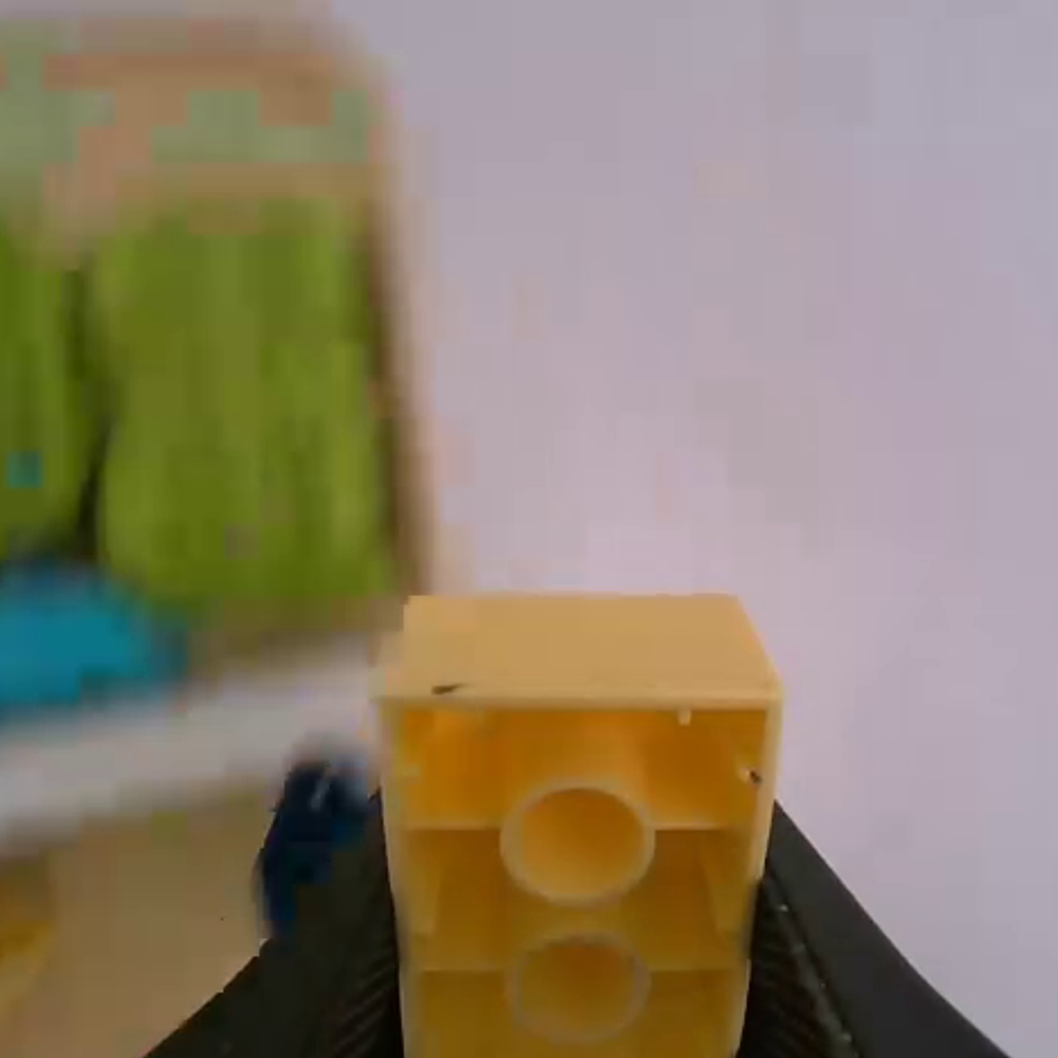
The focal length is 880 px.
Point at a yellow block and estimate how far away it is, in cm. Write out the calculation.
Position in the image: (578, 659)
Edge pixels: (386, 829), (770, 829)
Apparent size = 770 - 386 = 384 px
Real size ~ 3.2 cm
Distance from the camera = focal length * real size / apparent size = 880 * 3.2 / 384 = 7.3 cm
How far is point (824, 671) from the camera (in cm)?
22.1
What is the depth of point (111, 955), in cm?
19.0
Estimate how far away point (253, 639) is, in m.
0.195
